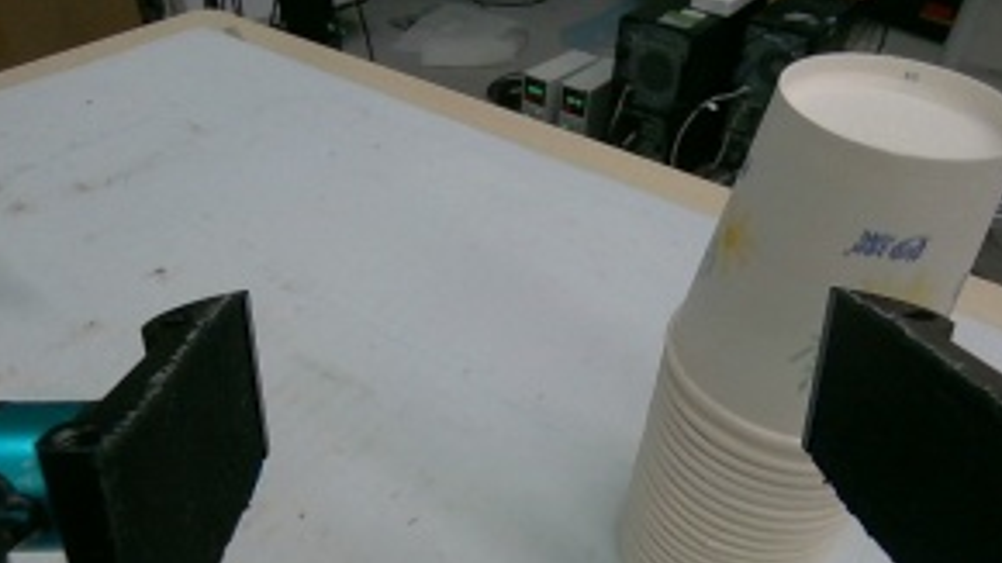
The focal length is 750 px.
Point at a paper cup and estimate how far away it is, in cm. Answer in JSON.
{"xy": [889, 139], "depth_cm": 15.6}
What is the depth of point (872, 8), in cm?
254.0
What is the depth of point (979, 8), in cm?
148.3
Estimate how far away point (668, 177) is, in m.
0.530
